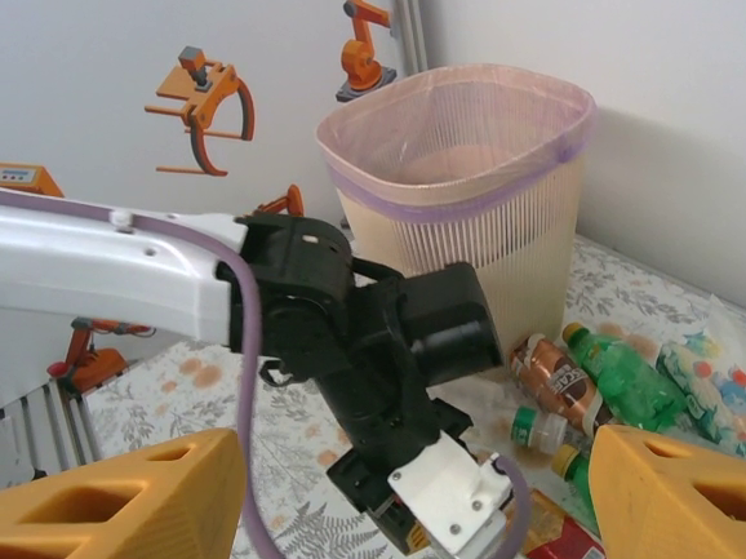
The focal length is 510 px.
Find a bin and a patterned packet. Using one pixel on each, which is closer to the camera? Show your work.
Bin: at (458, 191), depth ≈ 42.0 cm
Patterned packet: at (731, 372), depth ≈ 49.9 cm
Comparison: 42.0 < 49.9
Closer to the camera: bin
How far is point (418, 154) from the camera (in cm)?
66.1
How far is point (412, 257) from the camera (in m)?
0.478
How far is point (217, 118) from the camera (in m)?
0.745
